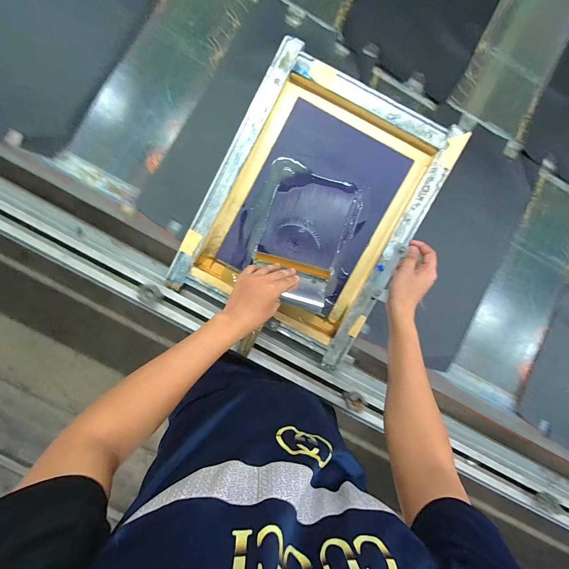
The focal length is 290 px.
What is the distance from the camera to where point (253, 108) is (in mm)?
568

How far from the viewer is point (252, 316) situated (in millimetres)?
457

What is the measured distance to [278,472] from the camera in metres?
0.251

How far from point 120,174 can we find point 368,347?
0.658m

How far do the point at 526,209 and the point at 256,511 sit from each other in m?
0.870

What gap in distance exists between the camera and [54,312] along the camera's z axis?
55.92 inches

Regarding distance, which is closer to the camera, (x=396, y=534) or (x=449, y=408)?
(x=396, y=534)

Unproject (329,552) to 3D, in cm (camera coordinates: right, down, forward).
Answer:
(3.2, 19.4, 20.9)

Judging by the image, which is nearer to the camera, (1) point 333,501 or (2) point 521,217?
(1) point 333,501

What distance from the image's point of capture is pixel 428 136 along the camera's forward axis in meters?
0.565

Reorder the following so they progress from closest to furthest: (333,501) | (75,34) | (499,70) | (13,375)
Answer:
(333,501) → (75,34) → (499,70) → (13,375)

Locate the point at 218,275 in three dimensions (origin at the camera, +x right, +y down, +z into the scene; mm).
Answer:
(-140, -19, 615)

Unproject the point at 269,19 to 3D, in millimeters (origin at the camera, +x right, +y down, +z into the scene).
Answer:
(-35, -605, 662)

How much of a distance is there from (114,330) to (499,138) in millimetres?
1676

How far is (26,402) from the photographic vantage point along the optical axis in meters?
1.337

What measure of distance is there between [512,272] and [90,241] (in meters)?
0.953

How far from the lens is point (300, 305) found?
1.688 ft

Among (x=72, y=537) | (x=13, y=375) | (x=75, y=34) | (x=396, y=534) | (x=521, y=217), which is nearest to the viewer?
(x=72, y=537)

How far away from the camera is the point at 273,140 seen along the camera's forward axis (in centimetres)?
58.7

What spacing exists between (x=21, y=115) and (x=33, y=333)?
109.3 centimetres

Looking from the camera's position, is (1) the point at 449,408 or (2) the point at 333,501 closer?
(2) the point at 333,501

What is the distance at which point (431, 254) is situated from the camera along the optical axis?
1.735ft

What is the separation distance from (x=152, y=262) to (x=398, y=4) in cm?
85.3
